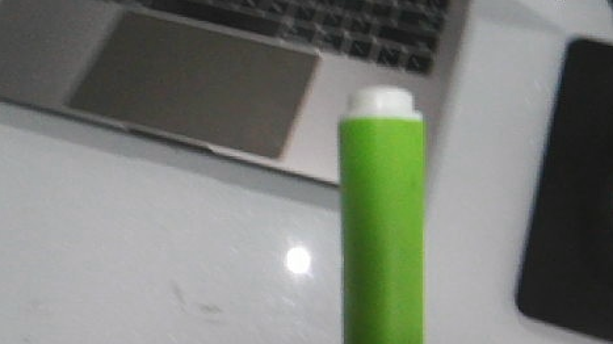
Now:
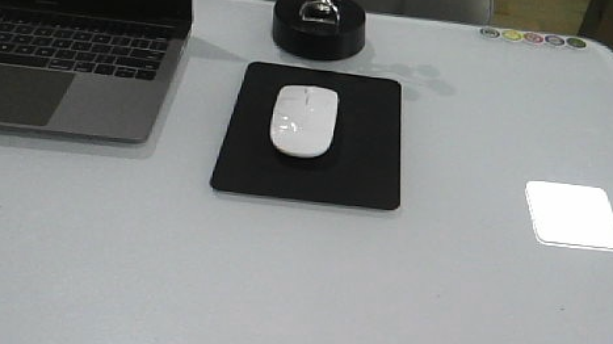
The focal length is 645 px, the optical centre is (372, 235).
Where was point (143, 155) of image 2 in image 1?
hidden
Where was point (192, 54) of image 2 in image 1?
[480, 15]
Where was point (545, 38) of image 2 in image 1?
out of view
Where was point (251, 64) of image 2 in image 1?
[573, 44]
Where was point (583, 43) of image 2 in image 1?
out of view
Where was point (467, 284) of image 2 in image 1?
out of view
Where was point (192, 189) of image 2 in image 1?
[485, 306]
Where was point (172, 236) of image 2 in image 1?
out of view
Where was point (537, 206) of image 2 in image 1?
out of view
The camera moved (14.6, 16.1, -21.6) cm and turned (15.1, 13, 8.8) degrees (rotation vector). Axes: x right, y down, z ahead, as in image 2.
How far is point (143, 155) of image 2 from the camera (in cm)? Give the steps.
Match in image 1: hidden, so can't triangulate
Depth ≈ 56.6 cm
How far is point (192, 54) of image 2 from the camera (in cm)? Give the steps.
Match in image 1: (480, 15)
Lens distortion: small
Without the rotation = (480, 15) rotated by (-15.1, -13, -8.8) degrees = (310, 192)
Shift in y = 192 − 54 = 138 px
Pixels from centre = 192 − 235 = -43 px
Depth = (focal length × move down − pixels from centre × move ahead) ÷ shift = (645 × 16.1 − (-43) × (-21.6)) ÷ 138 = (10384.5 − 928.8) ÷ 138 = 9455.7 ÷ 138 = 68.5 cm
